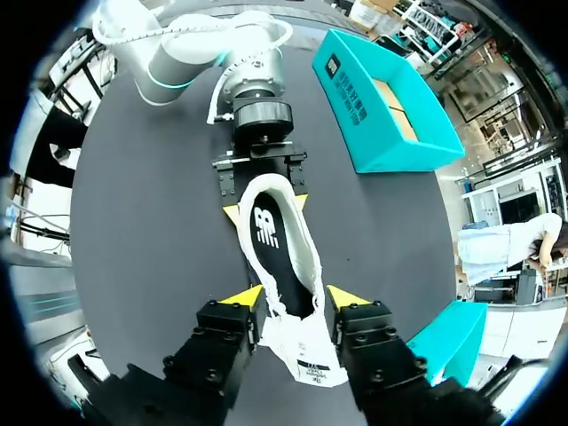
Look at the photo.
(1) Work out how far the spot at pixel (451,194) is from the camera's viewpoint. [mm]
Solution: approximately 1709 millimetres
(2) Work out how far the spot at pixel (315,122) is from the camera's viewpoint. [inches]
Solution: approximately 14.0 inches
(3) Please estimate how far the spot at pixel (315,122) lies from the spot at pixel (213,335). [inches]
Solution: approximately 15.5 inches
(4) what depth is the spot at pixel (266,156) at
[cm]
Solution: approximately 23.9 centimetres
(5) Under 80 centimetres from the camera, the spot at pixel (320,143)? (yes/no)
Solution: yes
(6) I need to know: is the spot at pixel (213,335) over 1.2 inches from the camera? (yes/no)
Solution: yes
